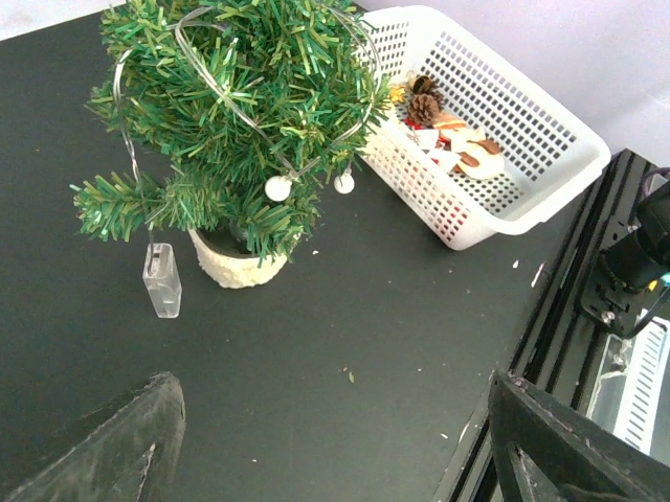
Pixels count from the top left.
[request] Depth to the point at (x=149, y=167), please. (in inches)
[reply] It's roughly 18.0 inches from the lens.
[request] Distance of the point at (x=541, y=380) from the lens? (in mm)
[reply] Its depth is about 431 millimetres.
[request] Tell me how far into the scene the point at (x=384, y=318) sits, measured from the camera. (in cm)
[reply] Roughly 42.8 centimetres.
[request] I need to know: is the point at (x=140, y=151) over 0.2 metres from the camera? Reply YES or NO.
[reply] YES
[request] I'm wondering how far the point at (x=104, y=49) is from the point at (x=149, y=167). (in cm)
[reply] It comes to 22.0 centimetres.
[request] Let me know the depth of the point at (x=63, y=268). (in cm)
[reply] It's roughly 37.7 centimetres from the lens.
